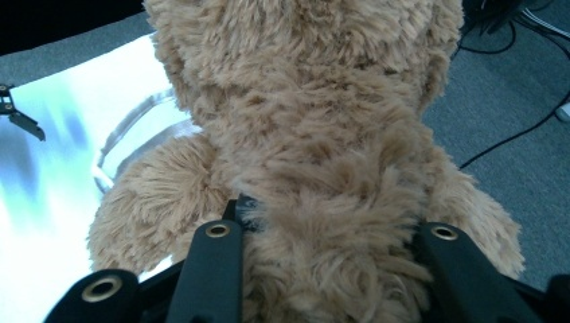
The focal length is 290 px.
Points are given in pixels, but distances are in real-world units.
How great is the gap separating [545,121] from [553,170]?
21.9cm

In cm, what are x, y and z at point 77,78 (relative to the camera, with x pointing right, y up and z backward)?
(-32.9, 13.1, -46.0)

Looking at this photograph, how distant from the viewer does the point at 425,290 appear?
0.065 metres

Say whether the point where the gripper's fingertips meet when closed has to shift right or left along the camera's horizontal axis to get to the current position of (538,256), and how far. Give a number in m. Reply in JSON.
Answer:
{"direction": "right", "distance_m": 0.890}

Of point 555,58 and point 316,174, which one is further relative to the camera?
point 555,58

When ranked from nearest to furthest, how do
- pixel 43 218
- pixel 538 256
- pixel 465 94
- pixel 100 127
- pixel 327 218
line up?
pixel 327 218 → pixel 43 218 → pixel 100 127 → pixel 538 256 → pixel 465 94

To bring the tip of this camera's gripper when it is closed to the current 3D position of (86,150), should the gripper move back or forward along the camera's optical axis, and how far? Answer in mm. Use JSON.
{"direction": "forward", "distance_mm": 308}

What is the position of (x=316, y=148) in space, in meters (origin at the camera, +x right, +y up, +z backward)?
(0.009, 0.003, -0.080)

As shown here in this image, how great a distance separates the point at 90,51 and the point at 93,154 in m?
1.107

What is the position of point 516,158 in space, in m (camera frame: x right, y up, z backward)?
(0.931, 0.013, -1.162)

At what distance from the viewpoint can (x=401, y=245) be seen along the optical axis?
71 millimetres

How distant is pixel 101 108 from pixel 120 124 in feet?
0.143

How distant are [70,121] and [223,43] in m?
0.460

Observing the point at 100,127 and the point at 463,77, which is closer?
the point at 100,127

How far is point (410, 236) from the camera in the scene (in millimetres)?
73

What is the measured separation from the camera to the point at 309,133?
0.081 metres

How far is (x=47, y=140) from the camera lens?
423mm

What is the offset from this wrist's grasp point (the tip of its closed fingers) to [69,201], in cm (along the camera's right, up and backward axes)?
(-30.2, -4.8, -28.2)

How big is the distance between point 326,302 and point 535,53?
1809 mm

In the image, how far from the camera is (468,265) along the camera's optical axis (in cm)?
6.1

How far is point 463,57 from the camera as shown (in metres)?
1.333

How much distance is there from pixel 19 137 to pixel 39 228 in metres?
0.144

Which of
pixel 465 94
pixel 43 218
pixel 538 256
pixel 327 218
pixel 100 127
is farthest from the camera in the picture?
pixel 465 94

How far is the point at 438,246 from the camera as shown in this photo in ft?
0.220

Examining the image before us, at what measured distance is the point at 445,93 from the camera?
1.263 m

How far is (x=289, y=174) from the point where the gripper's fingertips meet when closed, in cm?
3.4

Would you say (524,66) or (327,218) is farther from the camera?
(524,66)
